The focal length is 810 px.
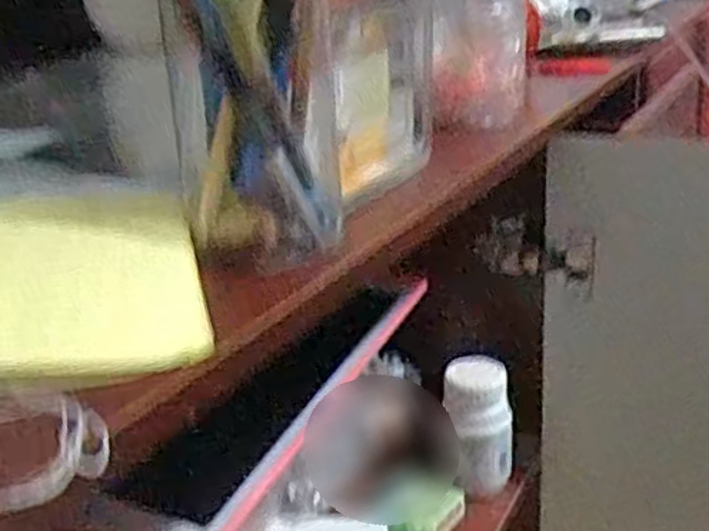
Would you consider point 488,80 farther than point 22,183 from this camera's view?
Yes

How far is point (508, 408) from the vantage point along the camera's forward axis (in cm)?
65.2

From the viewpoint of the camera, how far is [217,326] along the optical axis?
0.33 meters

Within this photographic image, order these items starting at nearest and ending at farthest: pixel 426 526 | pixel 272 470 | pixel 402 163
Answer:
pixel 402 163, pixel 272 470, pixel 426 526

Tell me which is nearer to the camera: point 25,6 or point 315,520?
point 25,6

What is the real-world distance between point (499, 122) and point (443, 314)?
7.47 inches

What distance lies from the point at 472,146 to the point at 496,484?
0.28 meters

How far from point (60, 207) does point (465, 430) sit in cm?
40.1

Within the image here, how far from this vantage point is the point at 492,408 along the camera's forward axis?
646mm

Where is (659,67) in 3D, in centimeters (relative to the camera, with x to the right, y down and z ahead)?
(34.6, -22.4, 92.0)

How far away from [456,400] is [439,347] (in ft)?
0.27

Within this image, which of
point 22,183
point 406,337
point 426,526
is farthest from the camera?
point 406,337

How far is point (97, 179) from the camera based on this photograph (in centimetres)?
41.2

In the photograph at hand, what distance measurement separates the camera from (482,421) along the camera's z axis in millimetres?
648

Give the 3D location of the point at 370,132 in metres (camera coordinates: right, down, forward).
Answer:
(0.009, -0.074, 0.453)

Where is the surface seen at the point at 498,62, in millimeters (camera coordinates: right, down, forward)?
(101, -143, 569)

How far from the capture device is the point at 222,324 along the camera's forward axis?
327 millimetres

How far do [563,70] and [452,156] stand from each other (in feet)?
0.96

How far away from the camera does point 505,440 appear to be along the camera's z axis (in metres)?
0.66

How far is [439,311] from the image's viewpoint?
2.305 ft

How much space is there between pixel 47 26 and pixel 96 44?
26 millimetres

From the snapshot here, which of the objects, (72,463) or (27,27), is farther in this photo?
(27,27)

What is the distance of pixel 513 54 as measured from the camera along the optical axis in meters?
0.57
